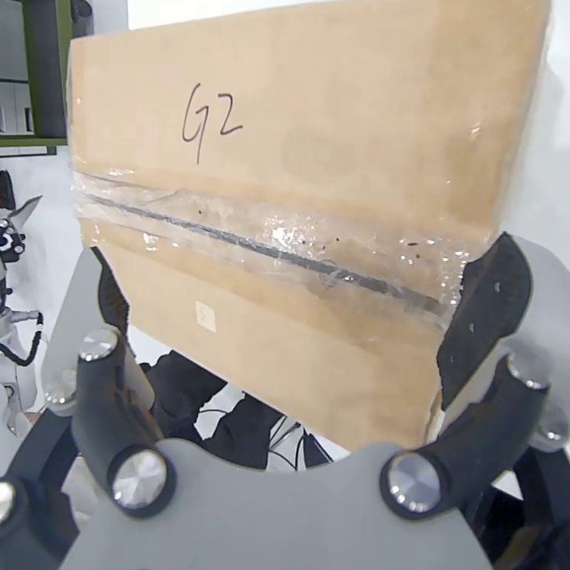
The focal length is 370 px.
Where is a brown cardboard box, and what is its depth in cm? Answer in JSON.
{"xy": [291, 183], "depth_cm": 19.1}
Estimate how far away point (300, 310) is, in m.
0.210
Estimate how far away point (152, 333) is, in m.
0.318
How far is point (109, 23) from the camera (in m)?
1.456
